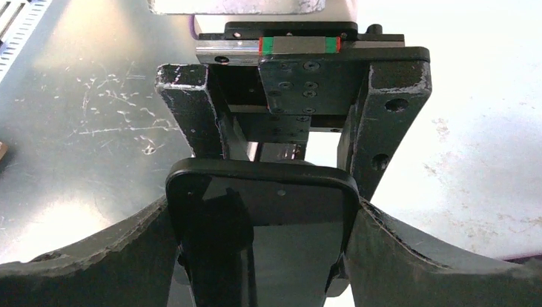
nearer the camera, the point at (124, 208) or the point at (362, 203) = The point at (362, 203)
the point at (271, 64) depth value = 0.119 m
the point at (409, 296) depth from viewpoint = 0.077 m
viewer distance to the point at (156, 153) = 0.411 m
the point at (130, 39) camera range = 0.498 m
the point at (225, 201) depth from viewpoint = 0.115 m
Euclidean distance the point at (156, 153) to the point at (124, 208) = 0.079 m
